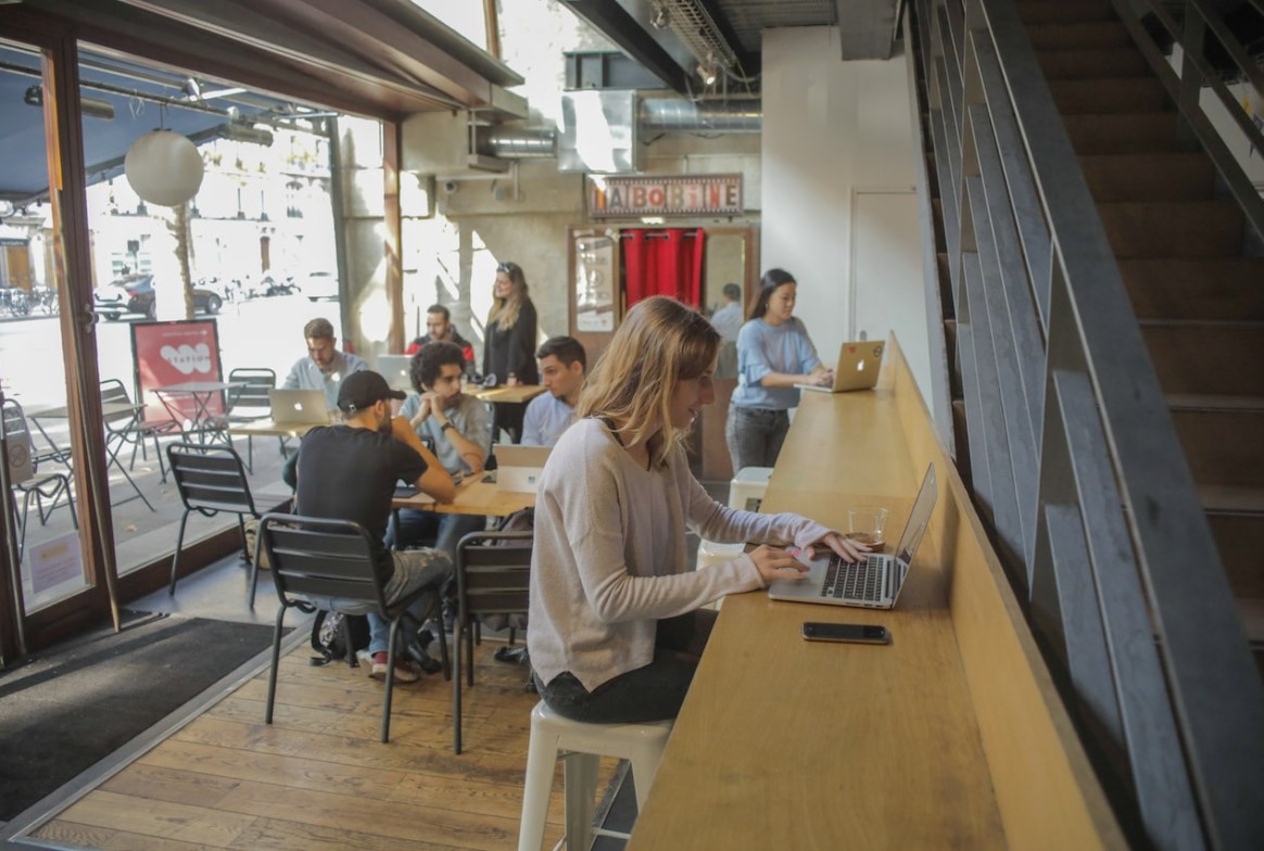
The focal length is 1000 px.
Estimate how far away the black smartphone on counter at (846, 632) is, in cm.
197.9
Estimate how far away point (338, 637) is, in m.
4.44
